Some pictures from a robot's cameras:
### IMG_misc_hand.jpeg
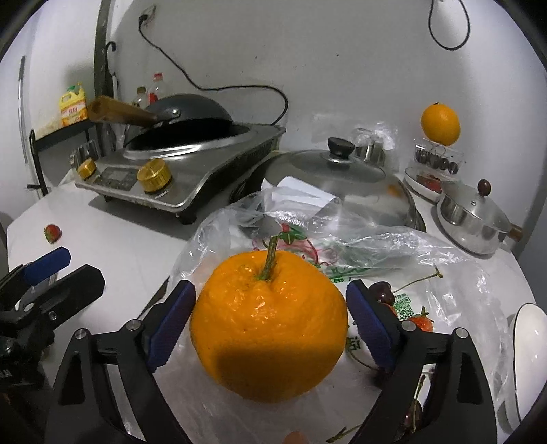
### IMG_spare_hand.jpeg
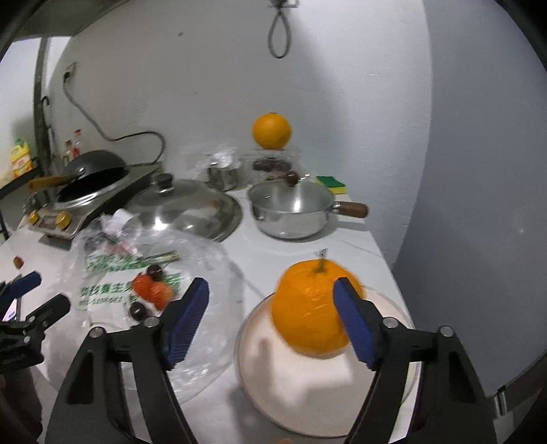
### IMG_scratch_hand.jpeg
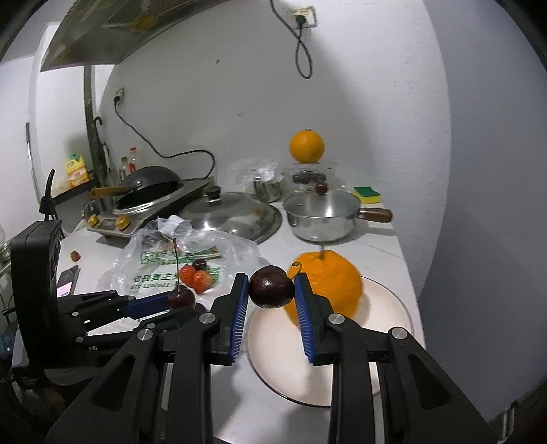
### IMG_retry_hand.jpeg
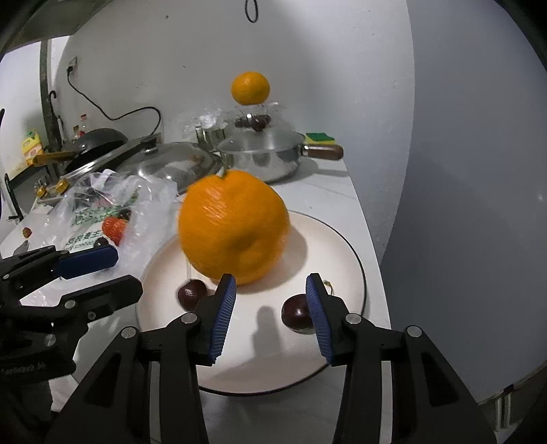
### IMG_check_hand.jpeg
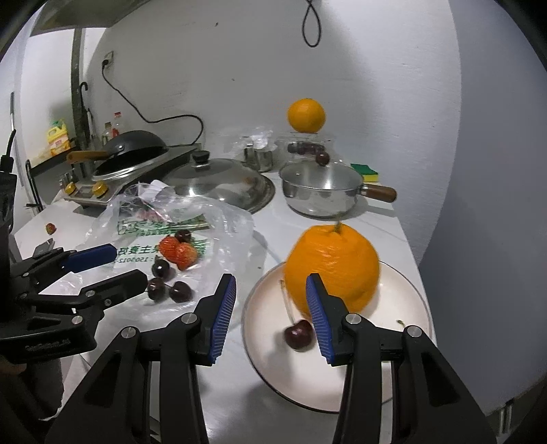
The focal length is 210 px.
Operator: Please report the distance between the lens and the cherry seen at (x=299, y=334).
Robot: Approximately 16 cm.
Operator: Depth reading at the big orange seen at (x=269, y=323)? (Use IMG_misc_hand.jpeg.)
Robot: Approximately 8 cm.
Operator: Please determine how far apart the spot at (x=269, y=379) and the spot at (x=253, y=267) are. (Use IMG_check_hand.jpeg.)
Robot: Approximately 16 cm.
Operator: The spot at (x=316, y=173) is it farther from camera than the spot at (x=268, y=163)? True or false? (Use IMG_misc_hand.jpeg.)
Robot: False.
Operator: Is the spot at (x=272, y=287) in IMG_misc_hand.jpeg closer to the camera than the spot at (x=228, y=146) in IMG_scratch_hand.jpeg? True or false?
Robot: True.
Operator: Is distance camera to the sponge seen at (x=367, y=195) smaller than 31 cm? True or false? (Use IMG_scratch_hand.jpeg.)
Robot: False.
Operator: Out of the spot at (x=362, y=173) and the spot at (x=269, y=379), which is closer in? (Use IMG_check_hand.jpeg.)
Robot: The spot at (x=269, y=379).
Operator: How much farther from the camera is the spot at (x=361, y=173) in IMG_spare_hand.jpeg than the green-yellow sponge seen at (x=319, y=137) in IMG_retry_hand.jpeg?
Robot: 9 cm.
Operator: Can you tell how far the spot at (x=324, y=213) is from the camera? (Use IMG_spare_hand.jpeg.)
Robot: Approximately 35 cm.
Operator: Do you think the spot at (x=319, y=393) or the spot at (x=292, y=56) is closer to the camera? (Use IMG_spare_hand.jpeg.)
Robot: The spot at (x=319, y=393).
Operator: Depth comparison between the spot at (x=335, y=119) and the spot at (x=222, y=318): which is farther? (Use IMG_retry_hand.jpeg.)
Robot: The spot at (x=335, y=119).
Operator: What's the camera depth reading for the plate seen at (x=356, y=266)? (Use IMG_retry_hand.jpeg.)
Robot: Approximately 15 cm.
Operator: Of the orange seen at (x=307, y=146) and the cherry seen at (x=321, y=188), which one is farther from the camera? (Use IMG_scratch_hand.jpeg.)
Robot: The orange.
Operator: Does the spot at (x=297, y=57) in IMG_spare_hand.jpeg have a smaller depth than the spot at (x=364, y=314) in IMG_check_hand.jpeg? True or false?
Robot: False.
